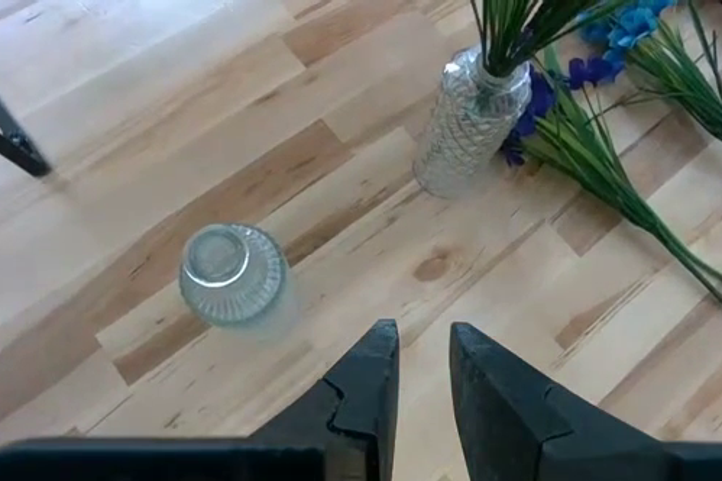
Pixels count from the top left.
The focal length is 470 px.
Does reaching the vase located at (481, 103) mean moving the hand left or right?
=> right
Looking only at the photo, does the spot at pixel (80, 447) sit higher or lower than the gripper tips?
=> lower
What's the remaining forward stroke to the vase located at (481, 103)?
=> 7.4 inches
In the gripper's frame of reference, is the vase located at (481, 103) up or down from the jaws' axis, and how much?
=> 2.0 inches up
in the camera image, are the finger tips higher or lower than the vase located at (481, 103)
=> lower
